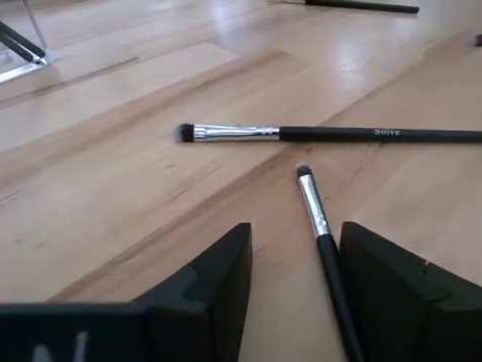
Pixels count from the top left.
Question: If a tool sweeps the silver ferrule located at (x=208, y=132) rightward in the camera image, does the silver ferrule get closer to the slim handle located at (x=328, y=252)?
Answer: Yes.

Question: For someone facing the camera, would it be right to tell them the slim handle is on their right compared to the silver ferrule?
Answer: No.

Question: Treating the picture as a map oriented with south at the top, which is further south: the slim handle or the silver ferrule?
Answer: The silver ferrule.

